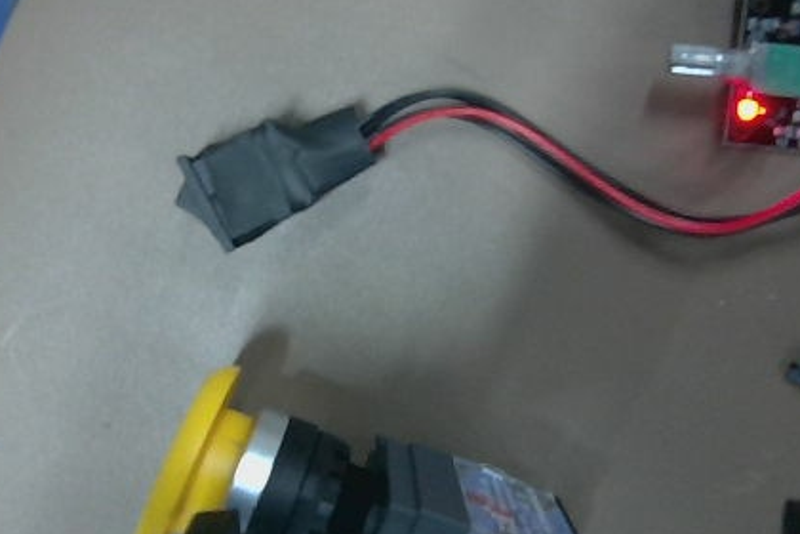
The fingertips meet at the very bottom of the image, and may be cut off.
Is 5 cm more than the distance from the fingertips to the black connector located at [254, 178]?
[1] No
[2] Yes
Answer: 1
